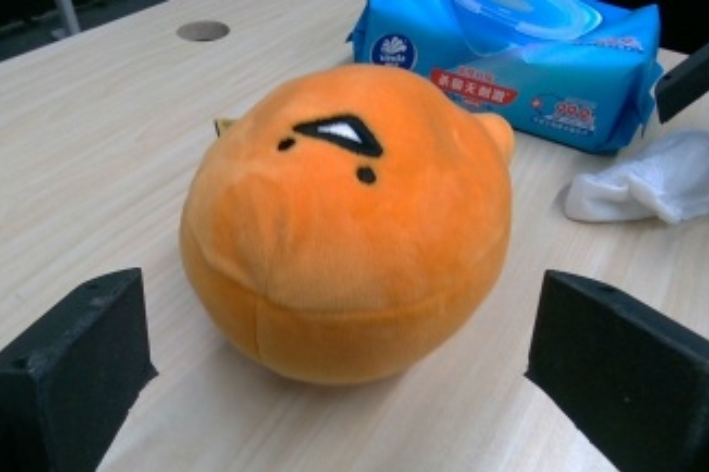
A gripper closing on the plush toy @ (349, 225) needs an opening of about 10.2 centimeters.
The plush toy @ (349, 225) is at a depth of 12.6 centimeters.
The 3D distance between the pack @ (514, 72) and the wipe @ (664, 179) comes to 10.9 centimeters.
